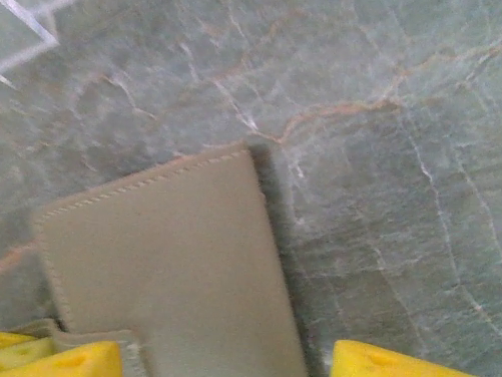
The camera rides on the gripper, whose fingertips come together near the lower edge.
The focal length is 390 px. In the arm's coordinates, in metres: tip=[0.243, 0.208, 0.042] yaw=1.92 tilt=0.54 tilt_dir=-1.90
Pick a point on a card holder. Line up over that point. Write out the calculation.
Card holder: at (170, 276)
Spot straight below the gripper: (248, 334)
Error right in the image ≈ -0.022 m
Error up in the image ≈ 0.015 m
Image right, in the arm's axes = (cos(yaw), sin(yaw)) = (cos(1.92), sin(1.92)) = (-0.342, 0.940)
Image up, in the arm's axes = (-sin(yaw), cos(yaw)) = (-0.940, -0.342)
Move = error right × image right + error up × image up = -0.022 × (-0.342, 0.940) + 0.015 × (-0.940, -0.342) = (-0.007, -0.026) m
Target = tip + move = (0.243, 0.208) + (-0.007, -0.026) = (0.236, 0.182) m
Length of the move = √((-0.007)² + (-0.026)²) = 0.027 m
Lined up before the move (within 0.02 m)? 0.027 ≥ 0.02, so no
